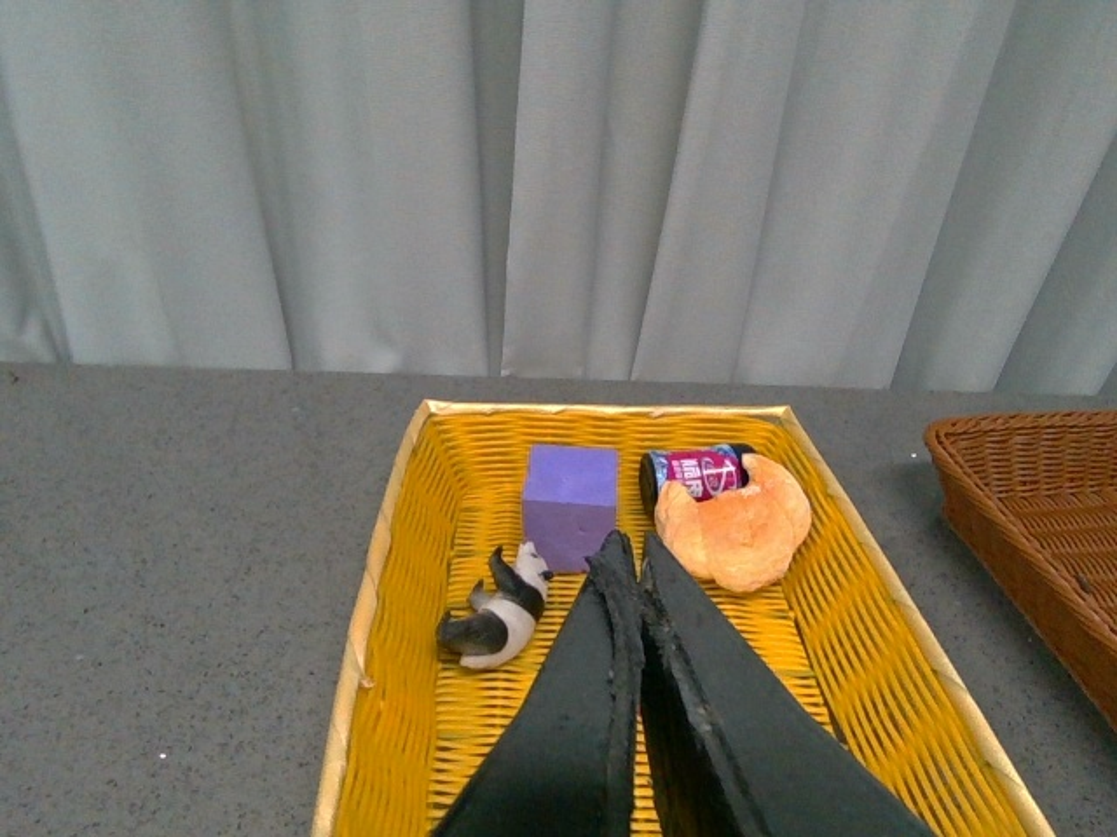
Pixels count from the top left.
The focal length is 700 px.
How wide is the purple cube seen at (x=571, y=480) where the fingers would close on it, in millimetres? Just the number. 55
